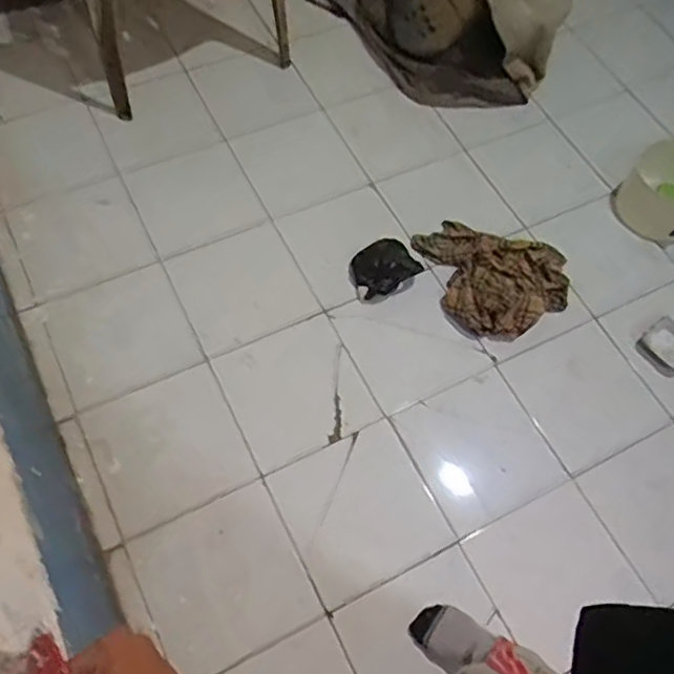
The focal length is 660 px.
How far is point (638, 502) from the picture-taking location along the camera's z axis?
5.181 feet

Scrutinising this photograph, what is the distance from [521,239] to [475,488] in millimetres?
707

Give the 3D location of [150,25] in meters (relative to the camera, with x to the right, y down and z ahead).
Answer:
(-0.582, -0.972, 2.049)

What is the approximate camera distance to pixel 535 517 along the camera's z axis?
141.3cm

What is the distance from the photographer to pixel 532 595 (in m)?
1.35

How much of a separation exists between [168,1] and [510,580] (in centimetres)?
185.2

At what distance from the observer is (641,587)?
1.40 meters

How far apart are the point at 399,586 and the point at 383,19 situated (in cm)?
171.2

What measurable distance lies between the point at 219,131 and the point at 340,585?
4.369ft

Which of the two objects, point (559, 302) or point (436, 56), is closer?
point (559, 302)

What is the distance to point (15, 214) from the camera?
1706 millimetres

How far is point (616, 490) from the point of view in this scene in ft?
5.16

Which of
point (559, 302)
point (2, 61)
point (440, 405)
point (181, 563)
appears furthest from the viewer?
point (2, 61)

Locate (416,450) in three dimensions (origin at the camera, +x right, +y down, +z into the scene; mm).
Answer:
(178, 256, 1472)

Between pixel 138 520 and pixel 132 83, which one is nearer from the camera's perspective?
pixel 138 520

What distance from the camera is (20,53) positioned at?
72.89 inches

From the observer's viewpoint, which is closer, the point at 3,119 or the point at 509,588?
the point at 509,588

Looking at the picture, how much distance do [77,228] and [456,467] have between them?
43.68 inches

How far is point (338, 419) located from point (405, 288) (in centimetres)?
38.1

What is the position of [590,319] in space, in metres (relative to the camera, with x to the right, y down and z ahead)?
(0.643, -0.044, 1.664)

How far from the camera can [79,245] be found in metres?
1.66

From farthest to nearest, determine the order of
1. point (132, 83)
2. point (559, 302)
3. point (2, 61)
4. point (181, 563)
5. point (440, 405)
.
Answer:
point (132, 83)
point (2, 61)
point (559, 302)
point (440, 405)
point (181, 563)

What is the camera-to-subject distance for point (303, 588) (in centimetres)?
132.7
